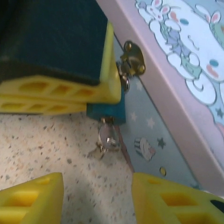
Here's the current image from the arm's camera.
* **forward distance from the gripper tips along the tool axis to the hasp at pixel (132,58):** 4 cm
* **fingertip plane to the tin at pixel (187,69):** 3 cm
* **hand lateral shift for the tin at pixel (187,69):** right 5 cm
